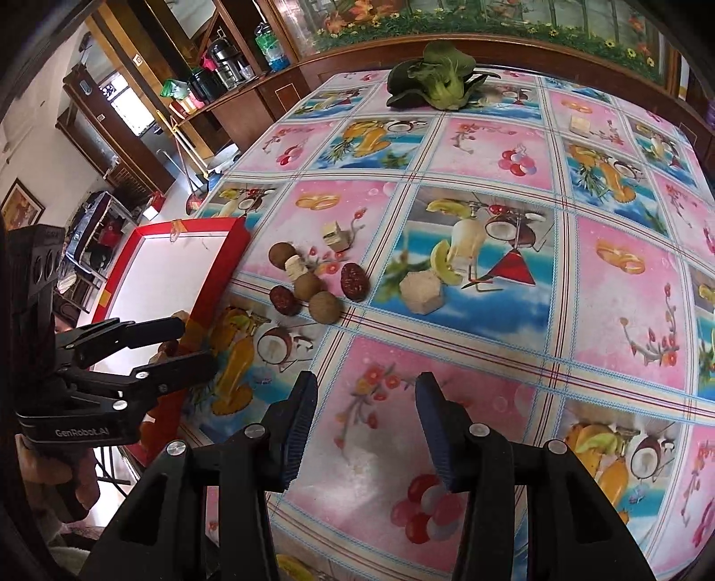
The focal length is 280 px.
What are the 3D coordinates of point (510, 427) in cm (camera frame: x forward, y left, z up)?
(13.2, -8.3, -6.9)

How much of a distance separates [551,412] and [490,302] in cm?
8.2

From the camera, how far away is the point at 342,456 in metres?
0.15

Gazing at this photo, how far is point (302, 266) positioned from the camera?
0.21 meters

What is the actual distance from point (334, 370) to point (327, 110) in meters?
0.43

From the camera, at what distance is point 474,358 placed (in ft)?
0.51

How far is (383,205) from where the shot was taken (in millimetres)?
233

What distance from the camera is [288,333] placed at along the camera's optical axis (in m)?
0.20

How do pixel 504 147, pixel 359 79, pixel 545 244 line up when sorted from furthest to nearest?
pixel 359 79, pixel 504 147, pixel 545 244

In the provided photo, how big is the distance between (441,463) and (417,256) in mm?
154

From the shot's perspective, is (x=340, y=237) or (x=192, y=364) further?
(x=340, y=237)

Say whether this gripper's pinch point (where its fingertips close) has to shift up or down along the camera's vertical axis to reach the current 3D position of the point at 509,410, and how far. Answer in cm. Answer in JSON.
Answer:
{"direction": "down", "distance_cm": 2.3}

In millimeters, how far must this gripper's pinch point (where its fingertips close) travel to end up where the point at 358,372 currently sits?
46

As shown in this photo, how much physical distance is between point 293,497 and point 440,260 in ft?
0.64

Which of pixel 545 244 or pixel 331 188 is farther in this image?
pixel 331 188

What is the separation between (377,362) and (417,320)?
3.8 cm

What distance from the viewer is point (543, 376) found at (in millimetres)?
138

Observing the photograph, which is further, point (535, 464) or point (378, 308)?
point (378, 308)

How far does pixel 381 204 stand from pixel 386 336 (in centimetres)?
12.4

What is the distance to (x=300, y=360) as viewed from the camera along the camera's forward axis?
189mm

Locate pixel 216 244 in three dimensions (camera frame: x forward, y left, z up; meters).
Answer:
(0.276, 0.170, 0.072)

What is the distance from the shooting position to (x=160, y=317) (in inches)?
9.82

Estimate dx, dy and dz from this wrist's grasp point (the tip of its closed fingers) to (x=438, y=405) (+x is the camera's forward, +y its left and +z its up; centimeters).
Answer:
(-3.5, -2.6, 0.1)

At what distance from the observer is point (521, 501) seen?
0.348ft

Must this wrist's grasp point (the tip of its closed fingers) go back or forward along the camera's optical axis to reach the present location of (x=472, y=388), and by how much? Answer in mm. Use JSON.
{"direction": "forward", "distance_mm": 20}

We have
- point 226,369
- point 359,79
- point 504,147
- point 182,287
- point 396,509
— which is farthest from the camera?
point 359,79

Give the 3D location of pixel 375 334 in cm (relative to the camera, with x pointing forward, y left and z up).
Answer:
(18.3, -0.7, -1.8)
